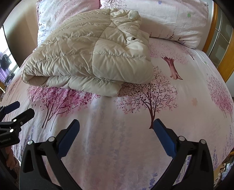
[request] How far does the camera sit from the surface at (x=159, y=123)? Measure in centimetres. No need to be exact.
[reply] I'd estimate 9 centimetres.
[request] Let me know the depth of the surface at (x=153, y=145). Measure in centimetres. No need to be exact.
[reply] Depth: 9 centimetres.
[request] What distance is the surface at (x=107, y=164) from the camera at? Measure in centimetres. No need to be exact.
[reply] 8 centimetres or so.
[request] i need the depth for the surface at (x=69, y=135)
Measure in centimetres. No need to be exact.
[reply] 7 centimetres or so.
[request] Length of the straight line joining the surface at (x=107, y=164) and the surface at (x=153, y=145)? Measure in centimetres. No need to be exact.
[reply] I get 6 centimetres.
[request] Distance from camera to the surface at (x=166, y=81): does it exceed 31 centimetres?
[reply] No
